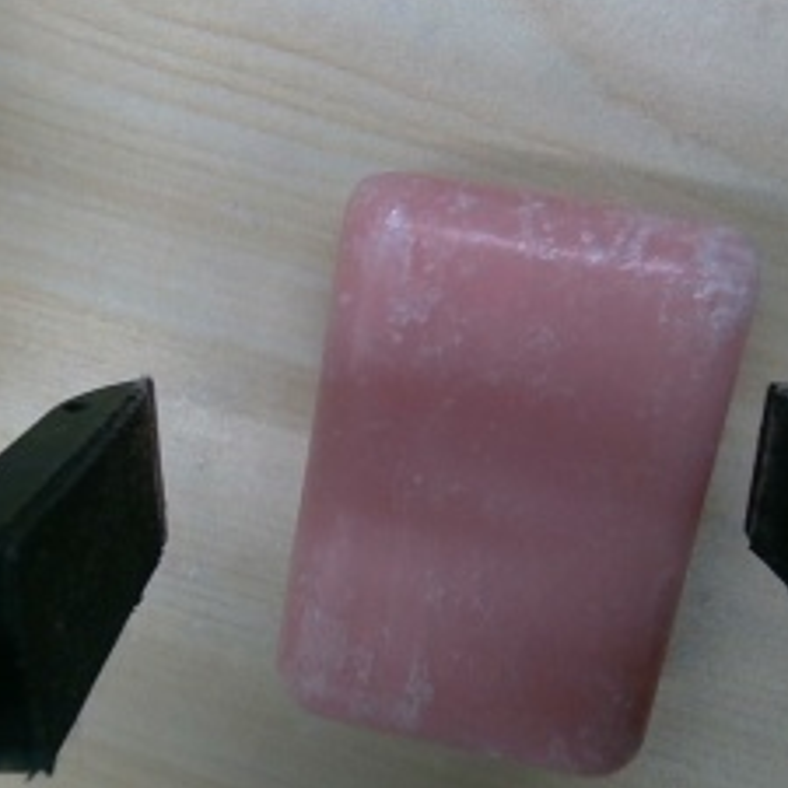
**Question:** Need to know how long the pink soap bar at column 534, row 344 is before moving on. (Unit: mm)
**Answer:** 73 millimetres

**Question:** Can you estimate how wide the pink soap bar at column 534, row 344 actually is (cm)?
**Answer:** 4.9 centimetres

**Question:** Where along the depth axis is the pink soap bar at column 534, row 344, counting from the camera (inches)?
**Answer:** 3.6 inches

